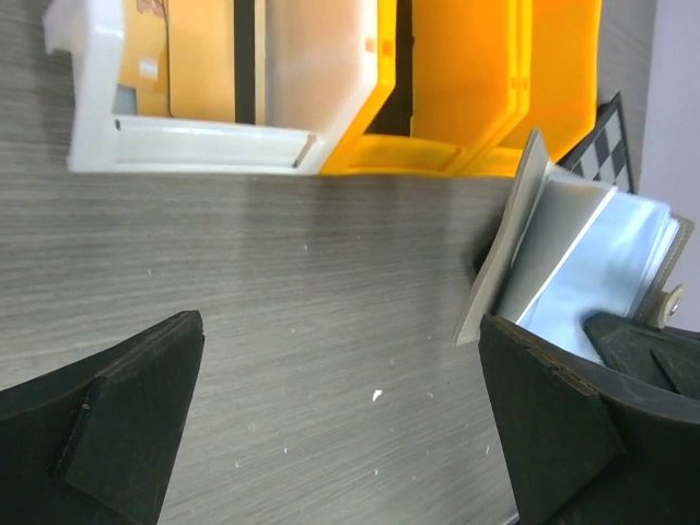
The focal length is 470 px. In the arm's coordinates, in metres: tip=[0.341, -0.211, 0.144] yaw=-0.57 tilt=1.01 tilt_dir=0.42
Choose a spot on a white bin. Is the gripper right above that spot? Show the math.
White bin: pixel (319, 44)
Where the gripper would land: (177, 282)
Offset right in the image ≈ 0.056 m
Offset up in the image ≈ 0.120 m
Image right, in the arm's axes = (cos(yaw), sin(yaw)) = (cos(-0.57), sin(-0.57)) = (0.842, -0.540)
Image up, in the arm's axes = (-sin(yaw), cos(yaw)) = (0.540, 0.842)
Move = offset right × image right + offset up × image up = 0.056 × (0.842, -0.540) + 0.120 × (0.540, 0.842) = (0.112, 0.071) m
New position = tip + move = (0.341, -0.211) + (0.112, 0.071) = (0.453, -0.140) m
Length of the move = √(0.112² + 0.071²) = 0.133 m
Lined up (within 0.02 m)? 0.133 ≥ 0.02, so no
